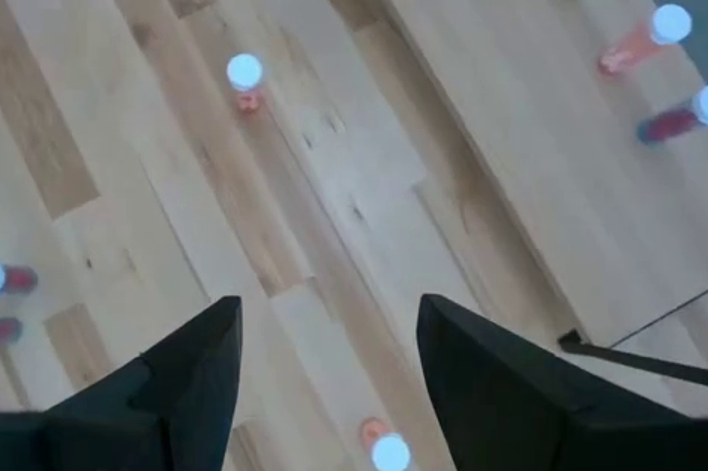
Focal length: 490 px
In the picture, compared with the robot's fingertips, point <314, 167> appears higher.
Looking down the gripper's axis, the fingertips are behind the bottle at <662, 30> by 26.9cm.
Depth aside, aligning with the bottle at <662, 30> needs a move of 25.1cm to the right and 7.0cm up.
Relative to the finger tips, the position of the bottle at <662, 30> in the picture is higher.
